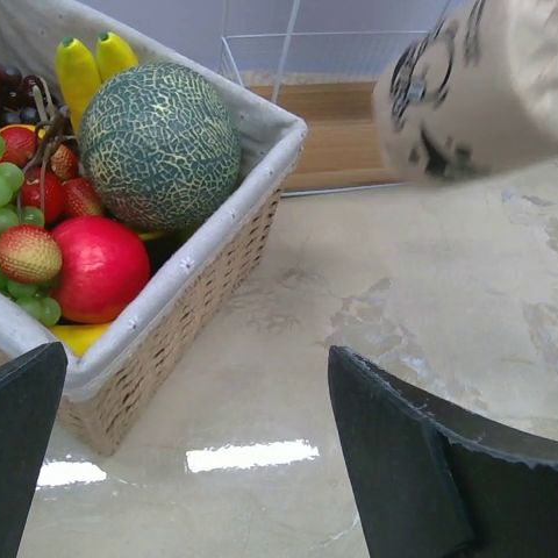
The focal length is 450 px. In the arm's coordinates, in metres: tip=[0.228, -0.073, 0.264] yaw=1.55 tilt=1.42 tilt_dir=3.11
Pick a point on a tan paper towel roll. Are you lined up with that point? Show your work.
Tan paper towel roll: pixel (483, 99)
Spot straight below the gripper: (180, 485)
Offset right in the image: about 0.134 m
Offset up in the image: about 0.132 m
Image right, in the arm's axes = (cos(yaw), sin(yaw)) = (cos(1.55), sin(1.55)) = (0.021, 1.000)
Image up, in the arm's axes = (-sin(yaw), cos(yaw)) = (-1.000, 0.021)
Move = offset right * image right + offset up * image up = 0.134 * (0.021, 1.000) + 0.132 * (-1.000, 0.021) = (-0.129, 0.137) m
New position = tip + move = (0.228, -0.073) + (-0.129, 0.137) = (0.099, 0.064) m
Distance to move = sqrt((-0.129)^2 + 0.137^2) = 0.188 m
Lined up (within 0.02 m)? 0.188 >= 0.02, so no
